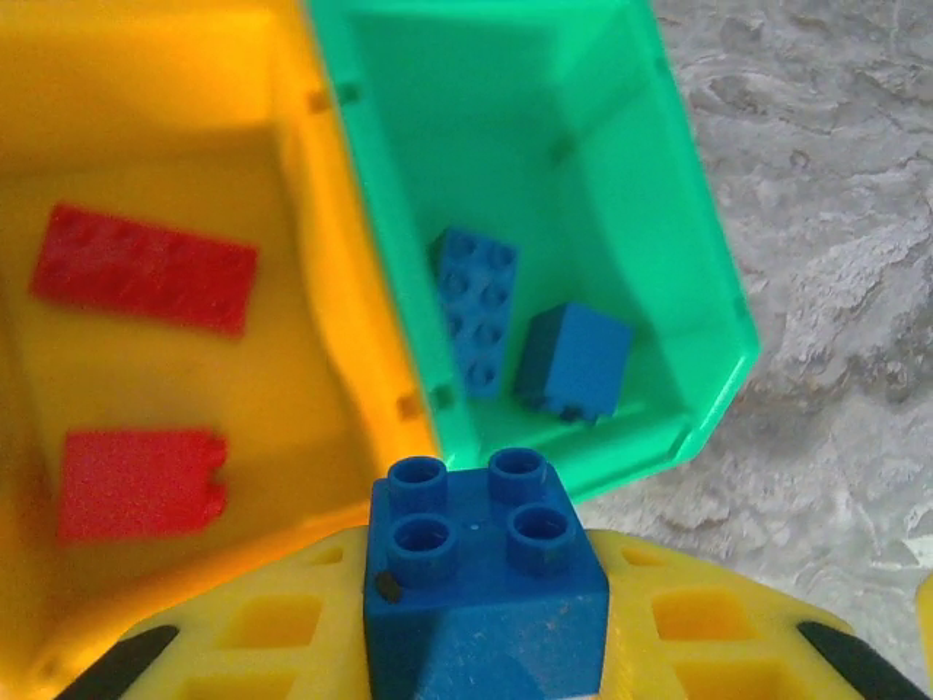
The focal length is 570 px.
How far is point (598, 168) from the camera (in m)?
0.23
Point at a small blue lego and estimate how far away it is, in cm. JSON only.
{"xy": [575, 353], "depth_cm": 22.3}
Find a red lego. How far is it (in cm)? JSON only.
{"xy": [102, 261], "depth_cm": 18.4}
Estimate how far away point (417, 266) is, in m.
0.16
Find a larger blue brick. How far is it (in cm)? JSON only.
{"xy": [487, 589], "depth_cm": 6.8}
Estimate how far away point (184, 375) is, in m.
0.20
